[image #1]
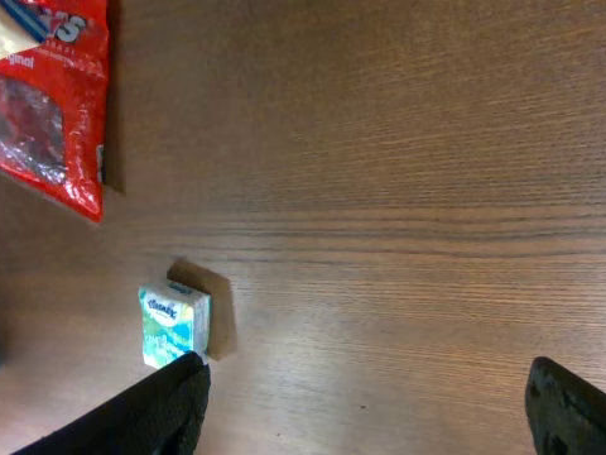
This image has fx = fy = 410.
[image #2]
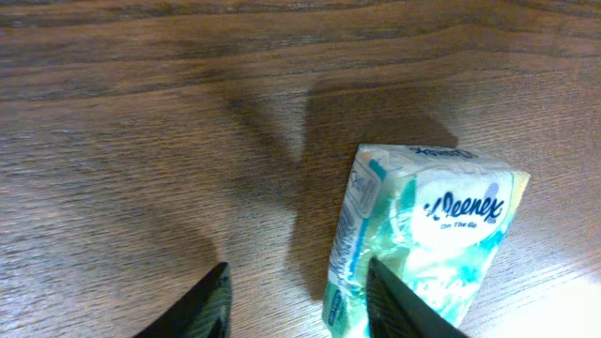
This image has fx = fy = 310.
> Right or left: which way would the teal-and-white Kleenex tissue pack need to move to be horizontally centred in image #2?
Left.
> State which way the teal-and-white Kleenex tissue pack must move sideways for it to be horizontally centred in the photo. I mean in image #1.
Right.
